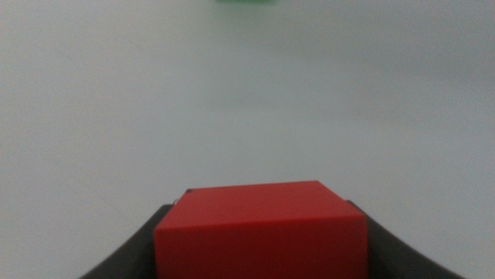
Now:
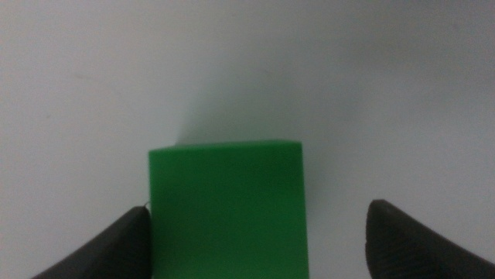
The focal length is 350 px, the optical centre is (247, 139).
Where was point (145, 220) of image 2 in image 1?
on the gripper
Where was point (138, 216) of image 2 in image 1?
on the gripper
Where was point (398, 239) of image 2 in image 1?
on the gripper
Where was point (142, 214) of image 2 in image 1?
on the gripper
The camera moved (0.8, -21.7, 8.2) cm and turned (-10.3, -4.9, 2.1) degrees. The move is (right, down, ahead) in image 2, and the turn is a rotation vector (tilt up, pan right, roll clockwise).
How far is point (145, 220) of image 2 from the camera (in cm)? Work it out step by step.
Same point in image 1: it moves with the camera, so can't triangulate
Depth ≈ 11.2 cm
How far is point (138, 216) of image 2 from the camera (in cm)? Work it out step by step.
Same point in image 1: it moves with the camera, so can't triangulate
Depth ≈ 10.8 cm
